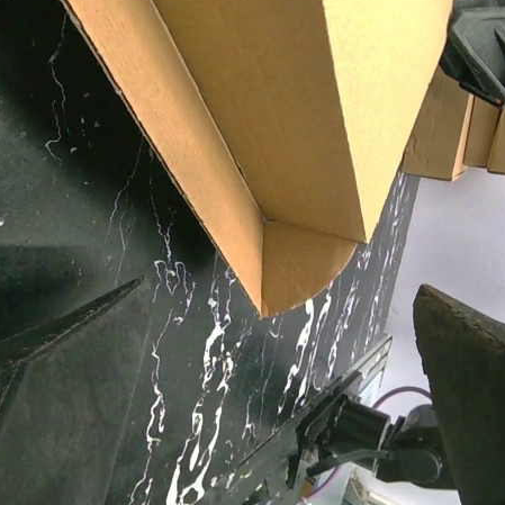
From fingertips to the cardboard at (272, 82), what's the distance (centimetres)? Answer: 6.9 centimetres.
